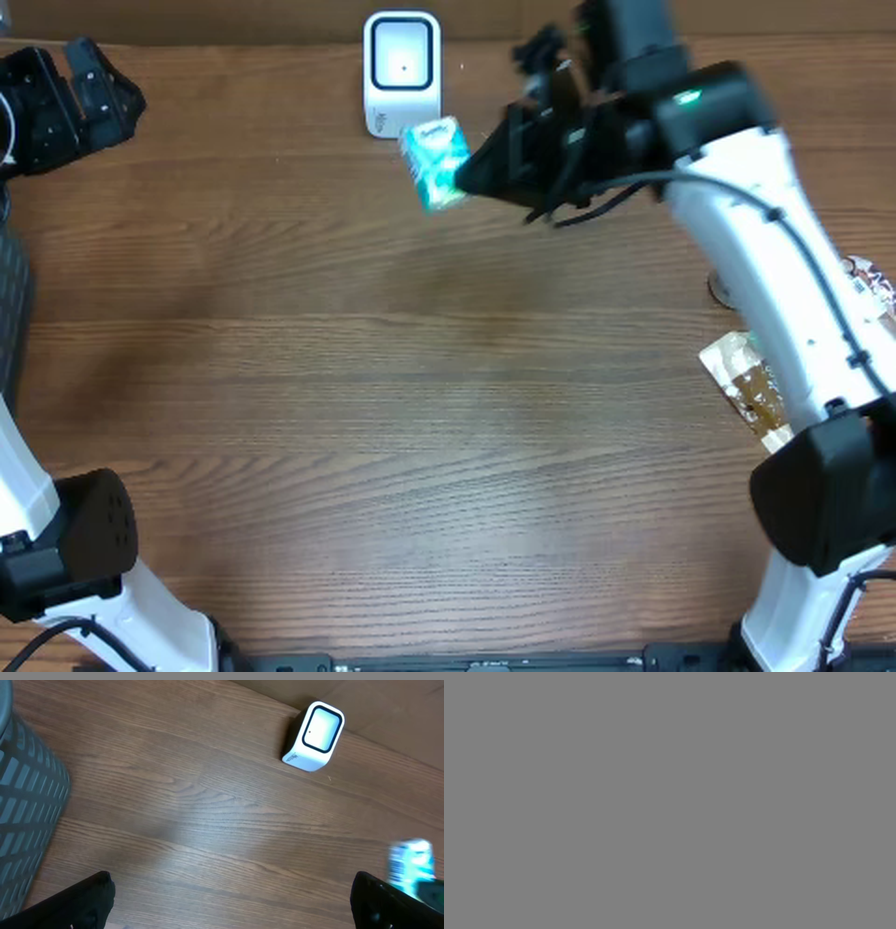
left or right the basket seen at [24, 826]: left
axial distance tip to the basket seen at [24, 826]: 150mm
